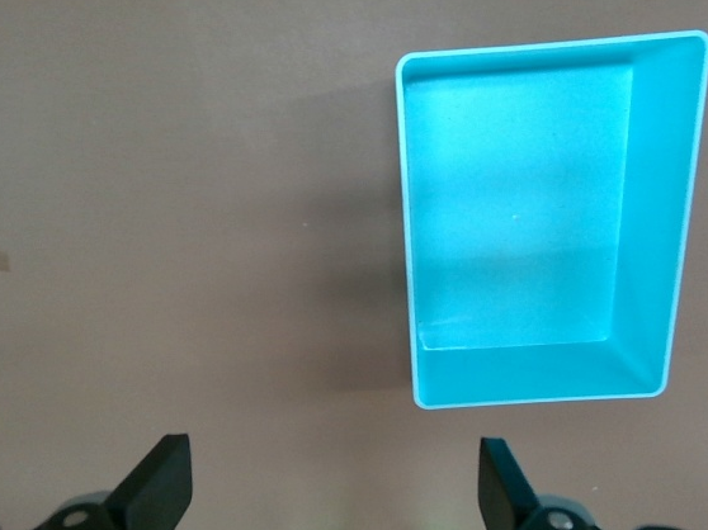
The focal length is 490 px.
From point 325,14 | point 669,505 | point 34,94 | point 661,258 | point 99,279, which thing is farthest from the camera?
point 669,505

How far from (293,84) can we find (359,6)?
3.73 inches

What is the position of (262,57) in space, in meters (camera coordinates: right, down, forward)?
(-0.089, -0.201, 0.481)

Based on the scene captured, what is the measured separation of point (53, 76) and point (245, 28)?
199mm

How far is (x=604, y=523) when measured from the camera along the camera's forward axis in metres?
0.626

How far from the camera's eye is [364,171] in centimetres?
50.7

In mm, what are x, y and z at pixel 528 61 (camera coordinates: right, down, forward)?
(159, -186, 443)

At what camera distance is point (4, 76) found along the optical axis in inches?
19.68

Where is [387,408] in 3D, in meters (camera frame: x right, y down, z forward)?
(0.041, 0.174, 0.589)

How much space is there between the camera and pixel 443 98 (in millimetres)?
482

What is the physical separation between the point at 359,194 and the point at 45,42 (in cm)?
34.0

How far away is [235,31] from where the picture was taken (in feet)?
1.558

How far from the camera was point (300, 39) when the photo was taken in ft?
1.554

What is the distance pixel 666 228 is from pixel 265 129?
0.390 meters

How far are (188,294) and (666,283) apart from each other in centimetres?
48.7

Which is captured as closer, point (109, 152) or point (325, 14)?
point (325, 14)

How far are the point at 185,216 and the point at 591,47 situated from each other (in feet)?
1.374

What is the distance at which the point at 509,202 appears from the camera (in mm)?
508

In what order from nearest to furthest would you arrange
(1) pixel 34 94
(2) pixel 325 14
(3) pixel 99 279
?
(2) pixel 325 14 → (1) pixel 34 94 → (3) pixel 99 279

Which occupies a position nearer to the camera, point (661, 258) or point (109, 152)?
point (661, 258)

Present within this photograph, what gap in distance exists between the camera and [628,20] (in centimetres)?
45.1

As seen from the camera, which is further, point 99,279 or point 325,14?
point 99,279

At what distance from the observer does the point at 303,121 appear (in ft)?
1.628
